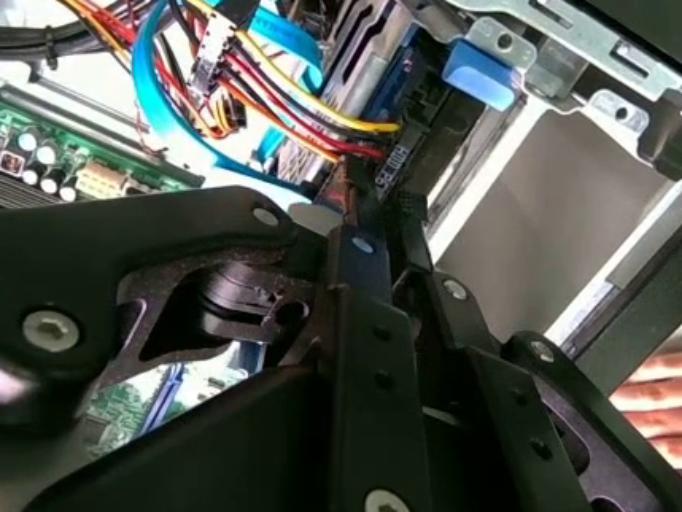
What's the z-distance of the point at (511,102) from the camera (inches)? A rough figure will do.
6 inches, roughly.

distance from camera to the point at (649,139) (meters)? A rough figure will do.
0.15 meters.

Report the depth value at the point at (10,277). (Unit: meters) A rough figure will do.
It's 0.07 meters away.

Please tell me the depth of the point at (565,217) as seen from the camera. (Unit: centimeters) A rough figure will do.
Its depth is about 22 centimeters.

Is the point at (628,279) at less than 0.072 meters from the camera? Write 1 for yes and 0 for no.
0

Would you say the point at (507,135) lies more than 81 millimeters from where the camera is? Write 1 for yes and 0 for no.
1

